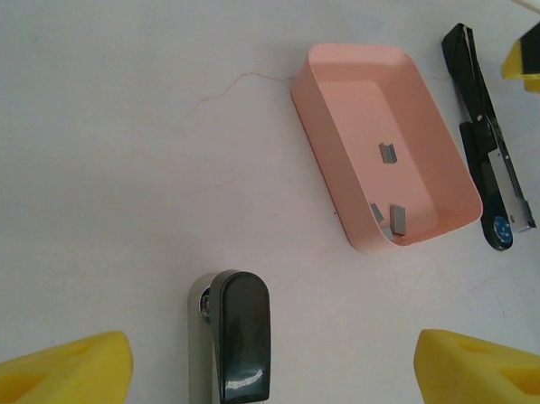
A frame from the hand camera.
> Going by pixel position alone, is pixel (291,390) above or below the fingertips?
below
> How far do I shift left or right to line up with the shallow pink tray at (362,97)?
9.2cm right
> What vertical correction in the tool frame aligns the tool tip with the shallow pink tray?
2.5cm up
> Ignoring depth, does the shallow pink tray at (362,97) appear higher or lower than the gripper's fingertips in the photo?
higher
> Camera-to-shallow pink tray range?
35.8cm
